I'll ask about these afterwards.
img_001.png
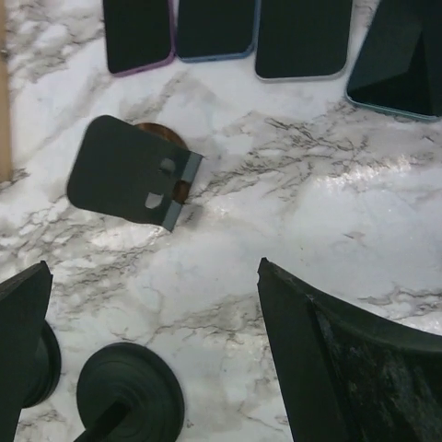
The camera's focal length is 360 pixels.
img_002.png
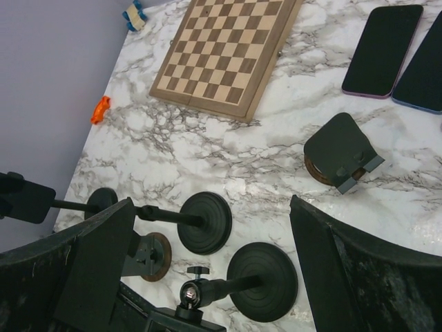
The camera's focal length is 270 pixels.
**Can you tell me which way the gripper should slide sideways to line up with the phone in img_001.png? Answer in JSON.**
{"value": "left"}

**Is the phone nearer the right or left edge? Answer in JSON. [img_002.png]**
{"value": "right"}

